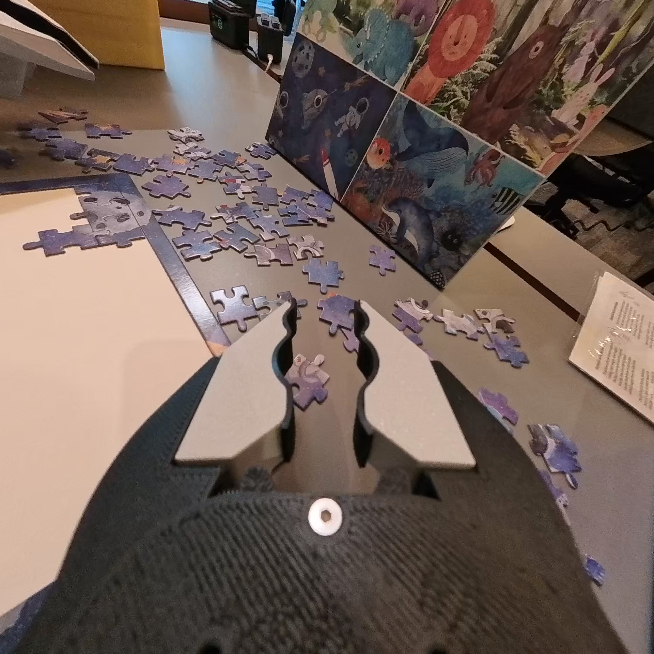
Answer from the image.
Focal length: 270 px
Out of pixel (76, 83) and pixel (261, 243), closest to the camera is pixel (261, 243).
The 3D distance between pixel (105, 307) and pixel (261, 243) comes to 13 centimeters.
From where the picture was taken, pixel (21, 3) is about 21 centimeters away.
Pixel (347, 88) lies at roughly 28 centimeters from the camera.
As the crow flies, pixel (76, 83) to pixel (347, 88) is 34 centimeters.
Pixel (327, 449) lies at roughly 16 centimeters from the camera.
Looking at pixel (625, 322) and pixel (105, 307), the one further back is pixel (625, 322).
